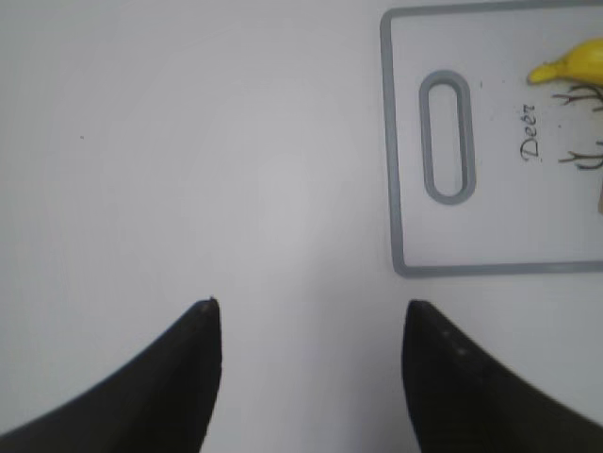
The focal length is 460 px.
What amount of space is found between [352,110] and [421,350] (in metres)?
0.310

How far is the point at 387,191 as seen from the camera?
383 mm

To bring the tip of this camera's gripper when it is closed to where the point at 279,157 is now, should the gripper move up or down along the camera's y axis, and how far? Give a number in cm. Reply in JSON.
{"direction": "up", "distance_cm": 8.0}

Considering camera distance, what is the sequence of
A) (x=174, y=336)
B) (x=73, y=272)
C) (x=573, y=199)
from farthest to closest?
(x=73, y=272), (x=573, y=199), (x=174, y=336)

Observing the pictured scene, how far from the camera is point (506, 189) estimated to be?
37.2 cm

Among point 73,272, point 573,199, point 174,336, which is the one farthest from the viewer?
point 73,272

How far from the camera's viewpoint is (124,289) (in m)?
0.389

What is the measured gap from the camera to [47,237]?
0.397m

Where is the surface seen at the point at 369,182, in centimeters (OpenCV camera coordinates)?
(5.5, -2.5, 38.4)

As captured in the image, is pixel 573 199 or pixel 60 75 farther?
pixel 60 75

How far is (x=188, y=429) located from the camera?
0.306 feet

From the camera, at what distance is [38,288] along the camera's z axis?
0.394 m

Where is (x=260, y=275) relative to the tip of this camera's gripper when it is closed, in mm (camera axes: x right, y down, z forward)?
(-38, 19, 263)

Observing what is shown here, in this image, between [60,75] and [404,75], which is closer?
[404,75]

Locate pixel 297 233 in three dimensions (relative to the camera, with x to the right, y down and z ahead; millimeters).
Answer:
(-6, 17, 385)

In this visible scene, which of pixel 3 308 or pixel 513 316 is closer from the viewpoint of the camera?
pixel 513 316

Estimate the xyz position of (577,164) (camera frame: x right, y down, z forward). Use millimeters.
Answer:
(216, -38, 370)

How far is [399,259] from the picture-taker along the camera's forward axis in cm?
37.2

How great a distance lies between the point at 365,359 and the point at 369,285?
5.9 centimetres

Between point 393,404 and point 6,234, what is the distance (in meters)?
0.353

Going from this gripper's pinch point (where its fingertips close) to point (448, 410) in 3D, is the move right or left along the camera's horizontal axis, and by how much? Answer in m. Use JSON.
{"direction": "right", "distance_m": 0.025}

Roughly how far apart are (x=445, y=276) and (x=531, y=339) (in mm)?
81

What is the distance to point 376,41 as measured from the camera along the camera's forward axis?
0.393 metres

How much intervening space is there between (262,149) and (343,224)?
9.3cm

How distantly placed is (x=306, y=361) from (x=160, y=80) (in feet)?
0.879

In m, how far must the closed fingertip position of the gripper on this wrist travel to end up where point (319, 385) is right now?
0.275

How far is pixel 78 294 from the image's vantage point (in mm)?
391
